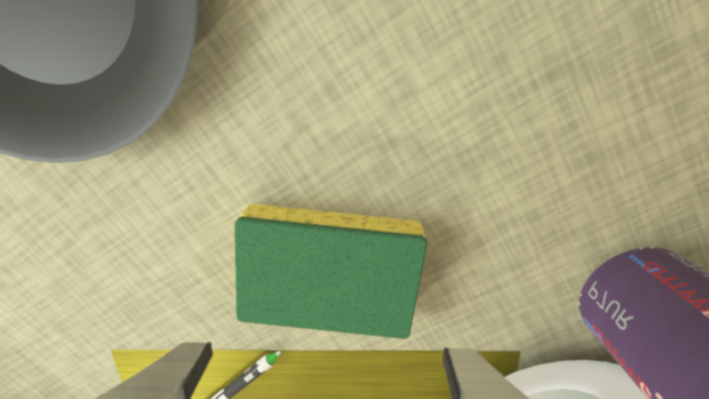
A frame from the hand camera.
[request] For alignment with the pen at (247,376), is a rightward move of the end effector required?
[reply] no
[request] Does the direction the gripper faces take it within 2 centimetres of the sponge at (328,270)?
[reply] no
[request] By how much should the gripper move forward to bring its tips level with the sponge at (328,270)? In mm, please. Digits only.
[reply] 88
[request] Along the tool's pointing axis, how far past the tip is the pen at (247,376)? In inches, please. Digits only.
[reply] 4.1
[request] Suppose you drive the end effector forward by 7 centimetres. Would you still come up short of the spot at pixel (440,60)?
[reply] yes
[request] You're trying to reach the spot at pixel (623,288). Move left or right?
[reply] right
